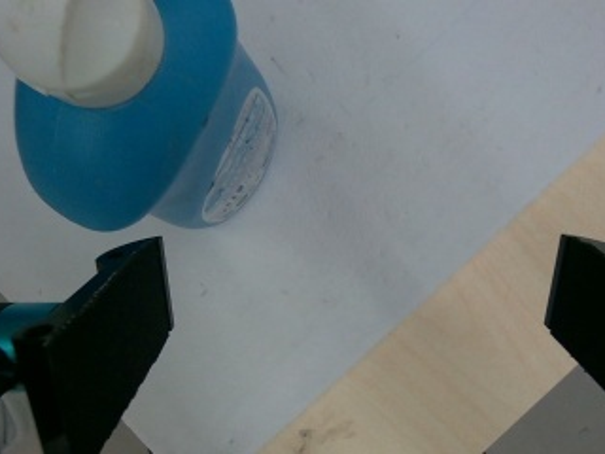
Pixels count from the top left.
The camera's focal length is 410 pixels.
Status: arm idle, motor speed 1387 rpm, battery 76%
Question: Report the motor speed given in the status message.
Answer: The motor speed is 1387 rpm.

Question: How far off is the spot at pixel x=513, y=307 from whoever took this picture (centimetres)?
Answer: About 29.1 cm

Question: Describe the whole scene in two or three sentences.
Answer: The camera looks down at a scuffed white surface with a blue, white-capped bottle at the upper left, which has a pale label on its side. A strip of light wood runs diagonally along the lower right, with a grey area beyond it. Black gripper jaws reach in from the left and right edges.

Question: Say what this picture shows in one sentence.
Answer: A blue bottle with a white cap stands on a pale surface, seen from above between the black jaws of a gripper.

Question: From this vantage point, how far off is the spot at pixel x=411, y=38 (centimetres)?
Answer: About 27.2 cm

